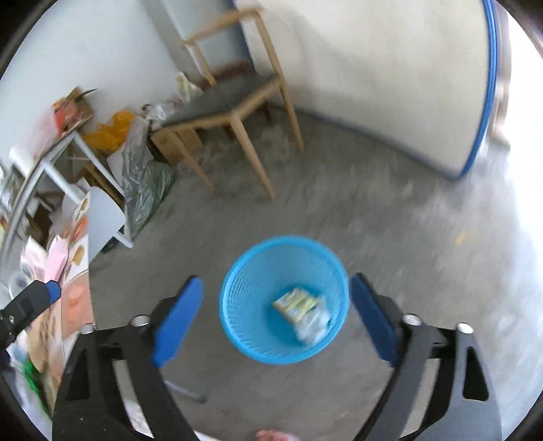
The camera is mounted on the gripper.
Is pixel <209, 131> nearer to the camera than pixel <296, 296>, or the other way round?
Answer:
pixel <296, 296>
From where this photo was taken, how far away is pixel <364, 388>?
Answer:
347 mm, roughly.
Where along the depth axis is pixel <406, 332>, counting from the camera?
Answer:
It's about 63 mm away.
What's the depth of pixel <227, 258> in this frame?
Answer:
708 mm or so.
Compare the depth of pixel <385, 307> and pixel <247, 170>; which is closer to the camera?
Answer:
Closer: pixel <385, 307>
